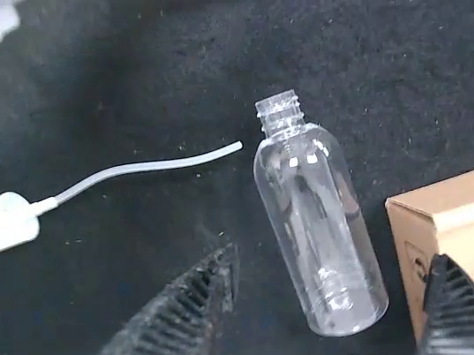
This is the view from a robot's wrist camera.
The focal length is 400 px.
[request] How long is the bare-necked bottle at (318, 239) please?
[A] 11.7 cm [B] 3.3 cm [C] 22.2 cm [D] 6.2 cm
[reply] [A]
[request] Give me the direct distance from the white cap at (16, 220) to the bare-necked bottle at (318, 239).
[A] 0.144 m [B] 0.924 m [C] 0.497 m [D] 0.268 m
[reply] [A]
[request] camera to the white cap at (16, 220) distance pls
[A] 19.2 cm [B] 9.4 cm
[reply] [A]
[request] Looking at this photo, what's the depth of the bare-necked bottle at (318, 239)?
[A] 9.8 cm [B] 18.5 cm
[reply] [B]
